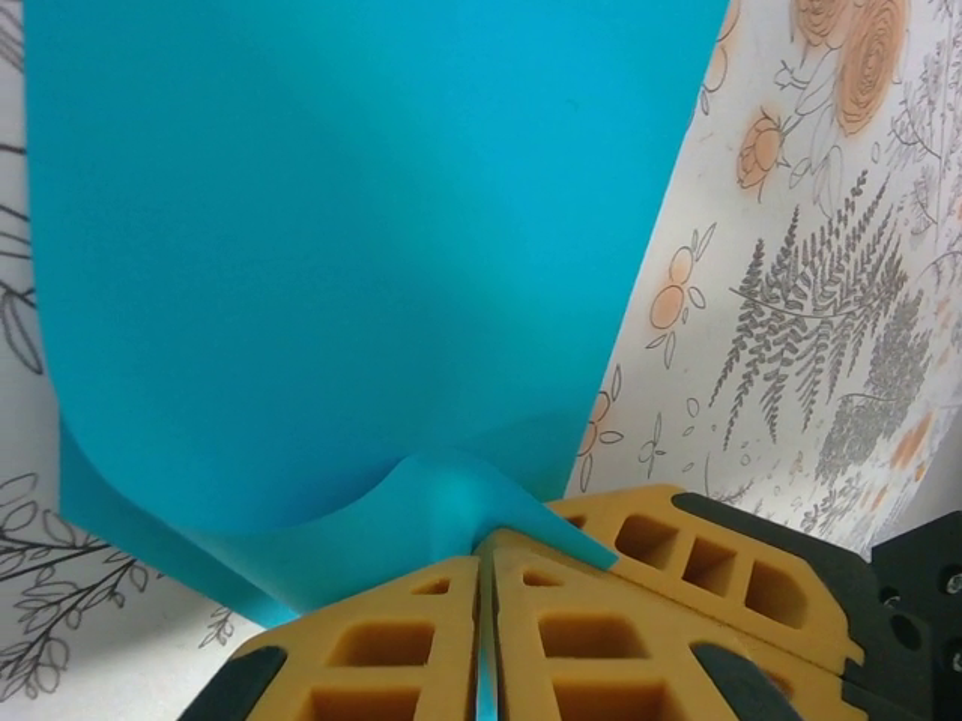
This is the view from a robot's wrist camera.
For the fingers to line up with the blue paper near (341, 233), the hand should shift 2.0 centimeters to the left.
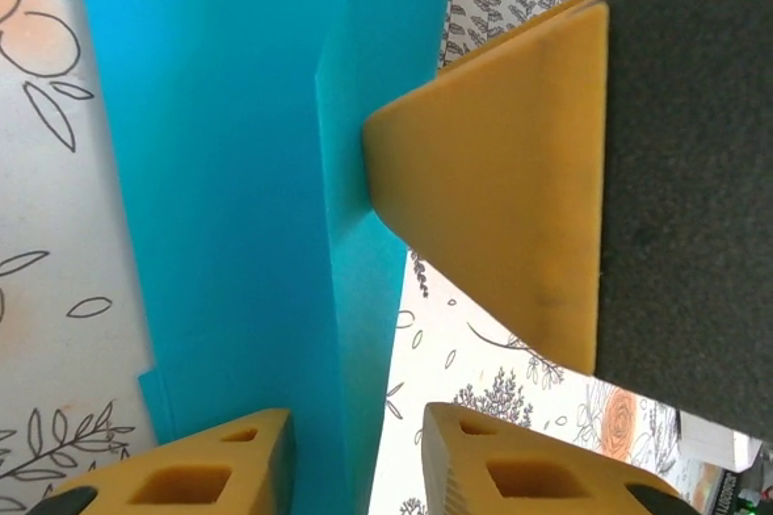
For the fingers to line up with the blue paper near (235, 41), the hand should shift 1.9 centimeters to the left.
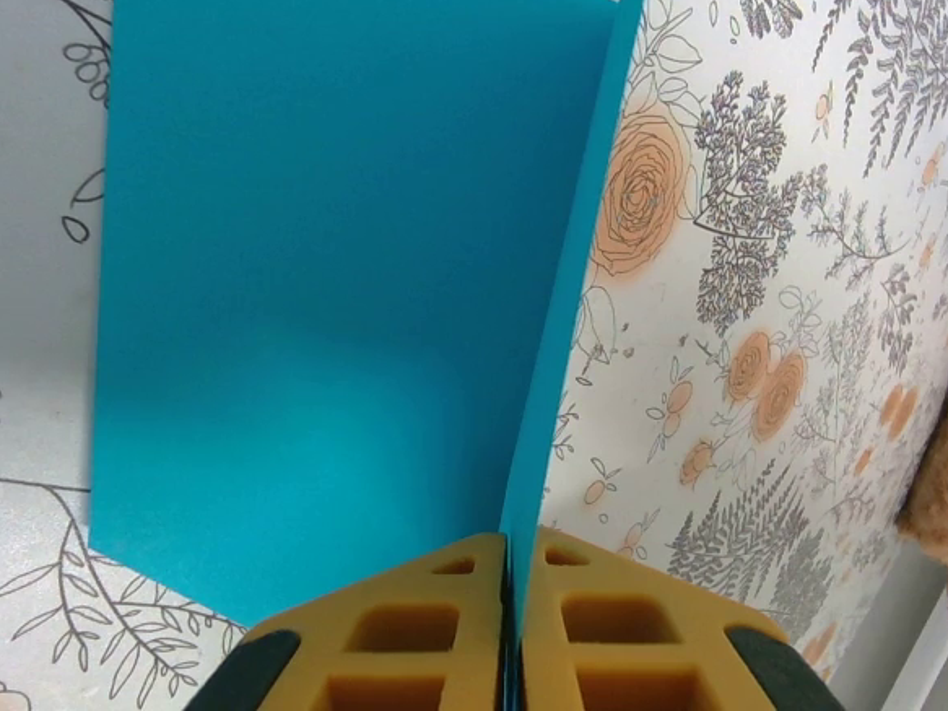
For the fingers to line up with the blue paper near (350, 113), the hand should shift 2.4 centimeters to the left.
